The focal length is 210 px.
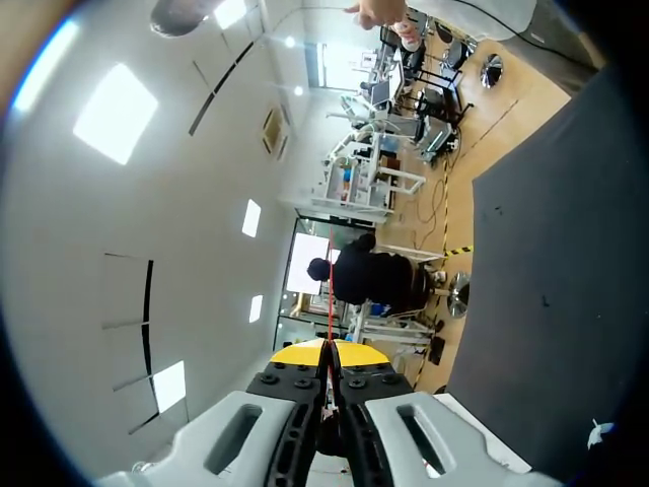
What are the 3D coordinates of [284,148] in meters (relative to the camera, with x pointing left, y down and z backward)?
(0.980, -2.146, -4.193)

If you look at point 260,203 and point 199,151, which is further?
point 260,203

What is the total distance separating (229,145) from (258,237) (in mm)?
1956

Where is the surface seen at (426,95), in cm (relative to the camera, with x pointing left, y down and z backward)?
(-109.7, -173.0, -179.0)

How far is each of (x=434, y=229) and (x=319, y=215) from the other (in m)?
3.783

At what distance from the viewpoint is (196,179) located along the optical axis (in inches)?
73.79

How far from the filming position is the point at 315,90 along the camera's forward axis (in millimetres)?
4459

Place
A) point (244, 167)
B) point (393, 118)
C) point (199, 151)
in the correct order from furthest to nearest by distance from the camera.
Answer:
1. point (244, 167)
2. point (393, 118)
3. point (199, 151)

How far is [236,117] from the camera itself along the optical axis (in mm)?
2229

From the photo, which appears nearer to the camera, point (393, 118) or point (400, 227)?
point (393, 118)

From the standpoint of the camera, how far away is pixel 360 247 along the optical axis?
1596 millimetres

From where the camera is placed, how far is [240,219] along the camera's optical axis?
3139 millimetres

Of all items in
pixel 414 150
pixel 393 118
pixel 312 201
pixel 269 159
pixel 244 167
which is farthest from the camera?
pixel 312 201

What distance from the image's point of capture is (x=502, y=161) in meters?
0.279

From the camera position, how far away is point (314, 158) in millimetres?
4494

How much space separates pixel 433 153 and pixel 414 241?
121.1cm

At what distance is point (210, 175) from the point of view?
6.933 ft

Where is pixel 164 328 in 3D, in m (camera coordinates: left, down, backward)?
(1.743, 0.845, -1.640)

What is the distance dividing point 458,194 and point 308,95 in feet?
15.415

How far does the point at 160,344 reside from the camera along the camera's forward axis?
60.94 inches

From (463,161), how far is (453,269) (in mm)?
1017

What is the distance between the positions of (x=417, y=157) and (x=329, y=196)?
203.4cm

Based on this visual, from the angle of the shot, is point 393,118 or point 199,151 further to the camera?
point 393,118
